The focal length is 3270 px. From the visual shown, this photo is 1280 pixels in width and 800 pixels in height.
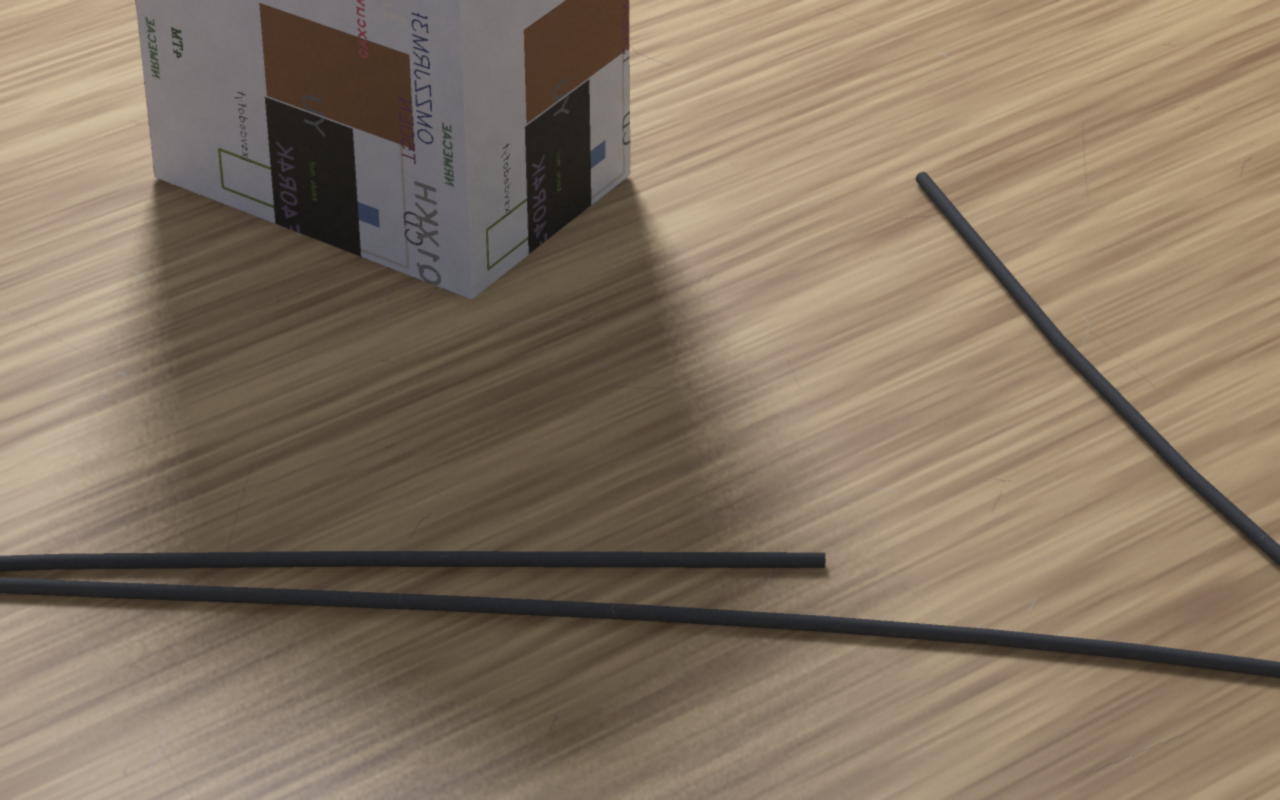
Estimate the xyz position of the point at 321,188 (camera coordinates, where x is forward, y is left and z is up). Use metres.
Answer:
(0.709, 0.069, 0.046)

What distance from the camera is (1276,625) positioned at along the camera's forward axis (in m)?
0.611

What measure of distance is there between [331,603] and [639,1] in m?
0.242

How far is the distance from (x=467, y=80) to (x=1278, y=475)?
7.17 inches

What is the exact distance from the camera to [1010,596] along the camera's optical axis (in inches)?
24.36

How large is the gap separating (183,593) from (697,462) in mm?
107

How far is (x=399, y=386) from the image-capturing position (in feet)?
2.215

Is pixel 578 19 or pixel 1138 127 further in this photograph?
pixel 1138 127

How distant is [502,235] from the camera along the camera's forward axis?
2.301 ft

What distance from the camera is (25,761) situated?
1.911 feet

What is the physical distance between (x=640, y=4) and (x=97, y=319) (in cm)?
17.9

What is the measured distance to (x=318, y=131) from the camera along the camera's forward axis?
0.701 meters

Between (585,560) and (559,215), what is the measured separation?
0.389 feet

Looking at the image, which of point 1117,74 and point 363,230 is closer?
point 363,230

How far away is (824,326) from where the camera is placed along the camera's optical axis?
69.2 cm

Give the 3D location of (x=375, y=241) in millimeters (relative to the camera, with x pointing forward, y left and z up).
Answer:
(708, 57, 34)

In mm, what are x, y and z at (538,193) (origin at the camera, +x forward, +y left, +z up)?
(708, 22, 45)

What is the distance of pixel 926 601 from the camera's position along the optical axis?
0.618 metres

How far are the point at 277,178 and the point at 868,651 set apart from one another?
0.623 feet

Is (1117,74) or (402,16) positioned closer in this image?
(402,16)

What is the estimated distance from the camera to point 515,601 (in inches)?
24.15
